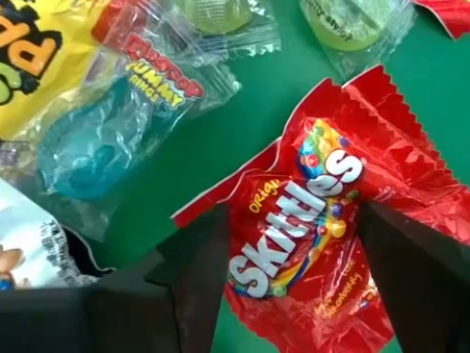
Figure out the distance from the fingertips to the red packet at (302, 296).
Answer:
about 2.3 centimetres
